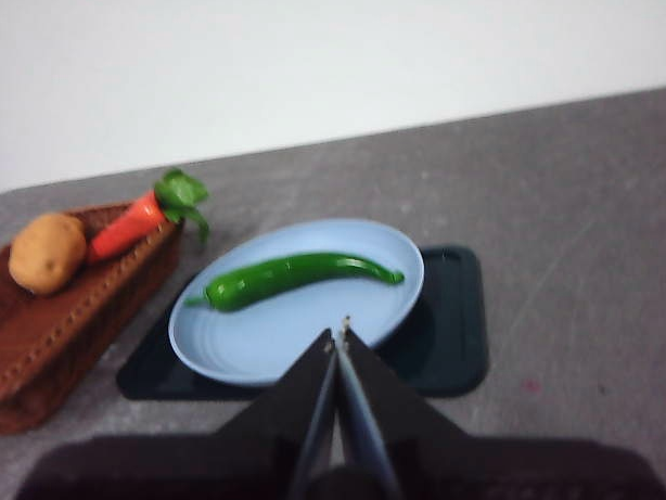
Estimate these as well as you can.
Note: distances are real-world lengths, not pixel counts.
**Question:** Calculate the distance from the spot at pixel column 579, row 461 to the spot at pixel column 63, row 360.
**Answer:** around 369 mm

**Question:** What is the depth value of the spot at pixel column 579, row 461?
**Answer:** around 55 mm

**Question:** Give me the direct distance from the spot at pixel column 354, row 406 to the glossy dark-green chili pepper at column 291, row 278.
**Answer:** around 309 mm

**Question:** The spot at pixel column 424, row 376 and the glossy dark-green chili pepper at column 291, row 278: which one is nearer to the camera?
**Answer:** the spot at pixel column 424, row 376

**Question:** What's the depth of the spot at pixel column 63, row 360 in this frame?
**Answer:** around 348 mm

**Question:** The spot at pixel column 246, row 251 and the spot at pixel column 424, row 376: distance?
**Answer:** around 215 mm

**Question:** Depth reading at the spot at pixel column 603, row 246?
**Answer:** around 382 mm

